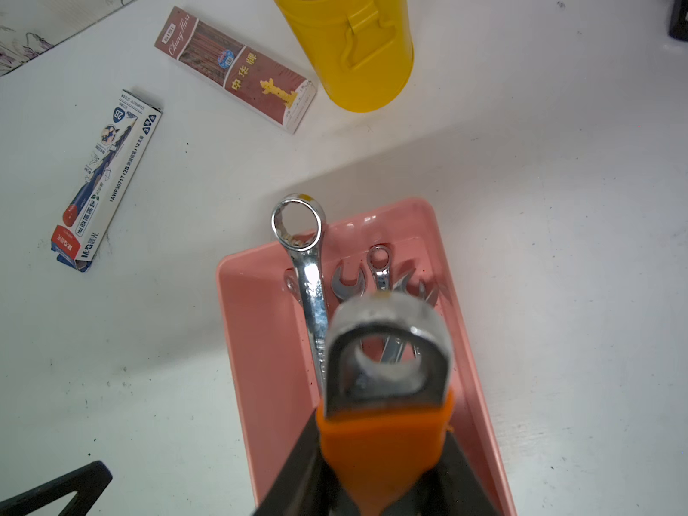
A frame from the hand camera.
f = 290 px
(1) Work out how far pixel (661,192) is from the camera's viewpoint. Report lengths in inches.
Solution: It's roughly 8.0 inches from the lens.
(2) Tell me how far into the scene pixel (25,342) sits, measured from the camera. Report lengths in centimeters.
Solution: About 37.8 centimeters from the camera.
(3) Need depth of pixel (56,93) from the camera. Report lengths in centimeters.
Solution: Roughly 39.8 centimeters.
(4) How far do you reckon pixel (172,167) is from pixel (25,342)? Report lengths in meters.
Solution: Straight line: 0.269 meters.
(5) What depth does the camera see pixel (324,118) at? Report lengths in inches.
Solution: Looks like 11.4 inches.
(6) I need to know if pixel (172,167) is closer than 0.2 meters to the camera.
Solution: no
